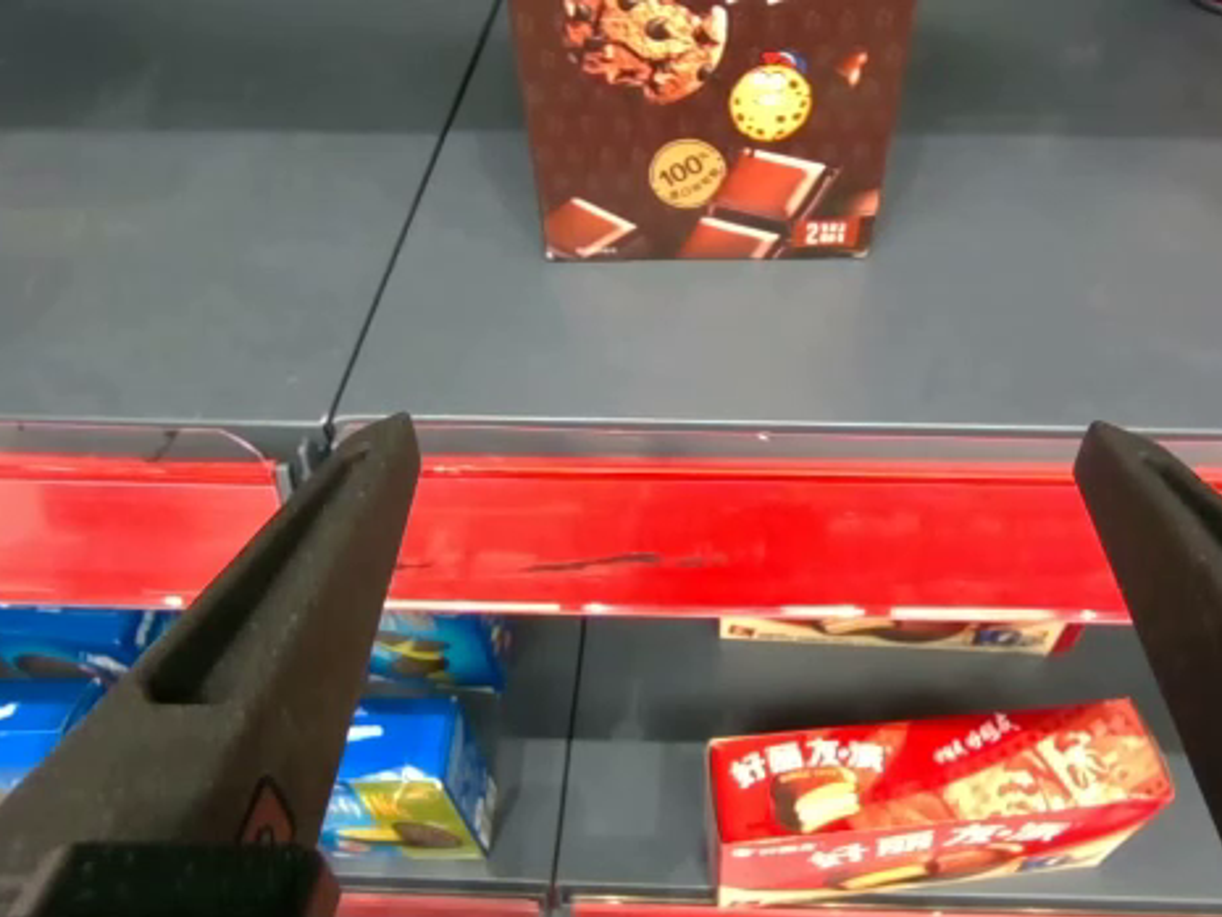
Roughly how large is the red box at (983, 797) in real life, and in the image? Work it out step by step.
True span ≈ 24.9 cm
Edge pixels: (714, 824), (1167, 779)
Apparent span = √((1167 − 714)² + (824 − 779)²) = 455 px
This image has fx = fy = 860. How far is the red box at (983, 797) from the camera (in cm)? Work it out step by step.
Depth = focal length × true span ÷ apparent span = 860 × 24.9 ÷ 455 = 47.1 cm
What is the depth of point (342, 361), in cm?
28.3
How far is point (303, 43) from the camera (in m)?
0.393
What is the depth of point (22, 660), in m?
0.489
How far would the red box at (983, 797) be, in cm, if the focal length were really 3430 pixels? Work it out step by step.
Depth = focal length × true span ÷ apparent span = 3430 × 24.9 ÷ 455 = 187.7 cm
